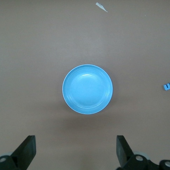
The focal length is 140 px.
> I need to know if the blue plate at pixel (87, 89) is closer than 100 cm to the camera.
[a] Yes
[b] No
a
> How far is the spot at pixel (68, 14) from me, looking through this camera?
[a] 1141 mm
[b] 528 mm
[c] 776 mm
b
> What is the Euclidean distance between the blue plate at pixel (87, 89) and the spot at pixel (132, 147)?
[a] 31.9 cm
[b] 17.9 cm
a
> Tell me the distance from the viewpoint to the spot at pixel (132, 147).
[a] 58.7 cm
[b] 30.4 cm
a
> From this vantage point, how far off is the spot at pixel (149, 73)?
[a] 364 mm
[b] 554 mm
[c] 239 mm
b
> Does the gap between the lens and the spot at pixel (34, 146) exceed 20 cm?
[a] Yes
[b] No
b
